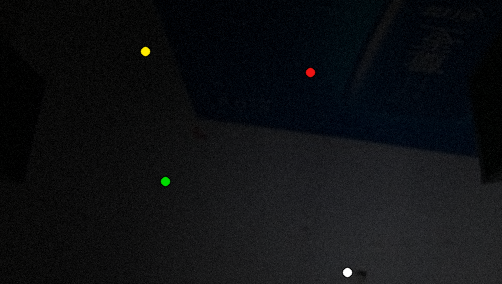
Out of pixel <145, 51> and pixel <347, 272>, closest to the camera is pixel <347, 272>.
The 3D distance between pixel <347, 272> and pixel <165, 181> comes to one hundred twenty-five millimetres.
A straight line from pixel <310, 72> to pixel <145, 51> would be one hundred forty-four millimetres long.
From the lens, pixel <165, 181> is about two hundred ninety-one millimetres away.
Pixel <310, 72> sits two hundred thirty-two millimetres from the camera.
